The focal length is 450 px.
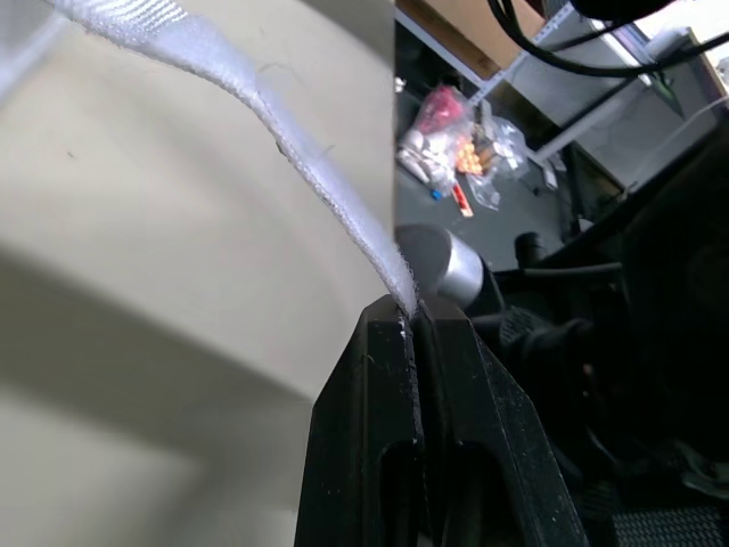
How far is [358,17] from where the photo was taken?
0.246 meters

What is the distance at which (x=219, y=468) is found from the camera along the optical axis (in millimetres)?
108

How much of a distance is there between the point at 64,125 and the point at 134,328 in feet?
0.202

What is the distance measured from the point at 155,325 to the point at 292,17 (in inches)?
6.52

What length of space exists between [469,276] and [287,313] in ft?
0.727

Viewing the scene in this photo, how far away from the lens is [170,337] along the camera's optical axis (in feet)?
0.377

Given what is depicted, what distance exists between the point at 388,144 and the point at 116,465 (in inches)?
6.49

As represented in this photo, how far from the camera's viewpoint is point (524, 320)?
312 millimetres

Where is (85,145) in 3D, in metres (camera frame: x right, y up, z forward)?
(-0.078, 0.036, 0.123)

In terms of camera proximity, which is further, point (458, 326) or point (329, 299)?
point (329, 299)

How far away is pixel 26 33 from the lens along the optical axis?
0.412ft

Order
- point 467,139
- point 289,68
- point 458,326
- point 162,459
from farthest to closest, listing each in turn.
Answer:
point 467,139, point 289,68, point 162,459, point 458,326

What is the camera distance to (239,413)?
11.7 cm

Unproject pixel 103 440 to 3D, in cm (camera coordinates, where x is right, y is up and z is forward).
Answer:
(-5.8, -3.6, 9.7)

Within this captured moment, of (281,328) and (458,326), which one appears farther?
(281,328)

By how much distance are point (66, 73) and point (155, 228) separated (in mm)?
53

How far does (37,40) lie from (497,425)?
0.515 ft

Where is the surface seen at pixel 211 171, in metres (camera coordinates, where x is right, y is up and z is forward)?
(-0.050, 0.033, 0.144)

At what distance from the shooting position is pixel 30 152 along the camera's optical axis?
114 millimetres

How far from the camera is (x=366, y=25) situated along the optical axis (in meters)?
0.247

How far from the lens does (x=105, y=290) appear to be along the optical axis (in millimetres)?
111

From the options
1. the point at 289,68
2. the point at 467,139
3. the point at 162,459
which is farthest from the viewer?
the point at 467,139

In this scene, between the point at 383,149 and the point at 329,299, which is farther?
the point at 383,149
